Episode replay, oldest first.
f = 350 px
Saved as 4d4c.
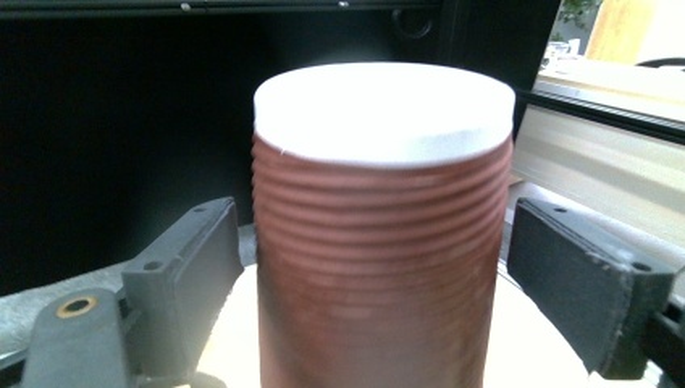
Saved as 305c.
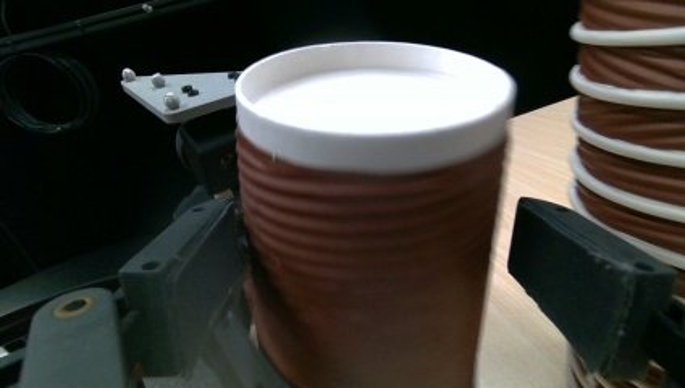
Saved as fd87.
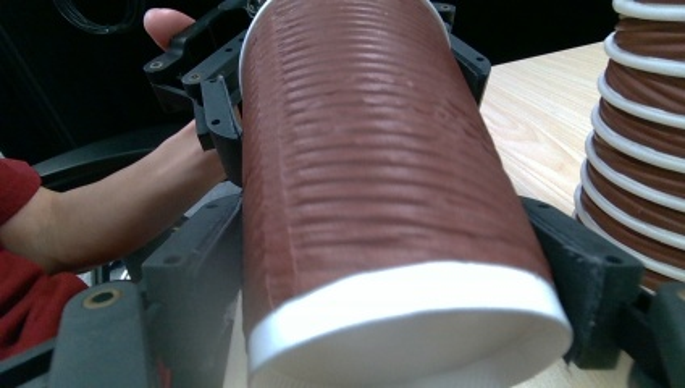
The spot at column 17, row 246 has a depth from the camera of 27.6 centimetres.
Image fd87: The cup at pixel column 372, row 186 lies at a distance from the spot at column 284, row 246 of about 2.0 centimetres.
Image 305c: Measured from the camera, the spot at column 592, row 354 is 7.0 centimetres away.
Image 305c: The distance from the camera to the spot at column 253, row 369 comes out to 10.5 centimetres.
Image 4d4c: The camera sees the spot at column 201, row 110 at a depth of 117.0 centimetres.
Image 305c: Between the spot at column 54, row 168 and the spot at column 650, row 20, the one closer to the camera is the spot at column 650, row 20.
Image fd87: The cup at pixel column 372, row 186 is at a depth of 6.5 centimetres.
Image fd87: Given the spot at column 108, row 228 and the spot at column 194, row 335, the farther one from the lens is the spot at column 108, row 228.
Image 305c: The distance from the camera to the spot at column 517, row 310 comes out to 23.1 centimetres.
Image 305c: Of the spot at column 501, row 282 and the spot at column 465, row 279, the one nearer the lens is the spot at column 465, row 279.
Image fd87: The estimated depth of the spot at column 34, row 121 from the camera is 110.2 centimetres.
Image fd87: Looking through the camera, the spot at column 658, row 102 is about 10.9 centimetres away.
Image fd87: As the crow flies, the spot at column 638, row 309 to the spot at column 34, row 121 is 148.0 centimetres.
